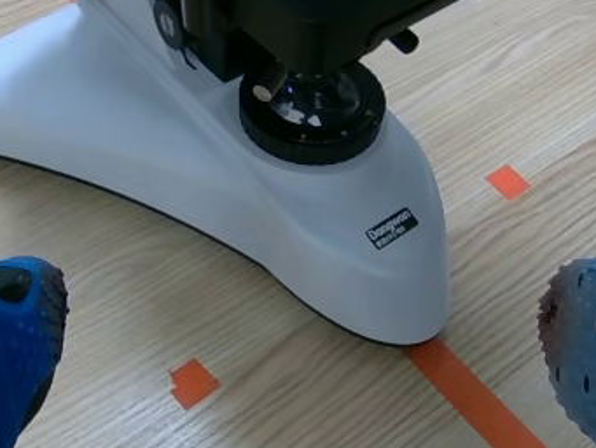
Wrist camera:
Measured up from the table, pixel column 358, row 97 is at 0.089 m.
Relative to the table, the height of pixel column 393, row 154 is 0.068 m.
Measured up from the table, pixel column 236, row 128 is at 0.074 m.
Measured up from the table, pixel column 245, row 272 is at 0.000 m.
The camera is 0.291 m above the table.
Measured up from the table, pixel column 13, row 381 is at 0.195 m.
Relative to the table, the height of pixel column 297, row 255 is 0.045 m.
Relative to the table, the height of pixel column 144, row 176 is 0.037 m.
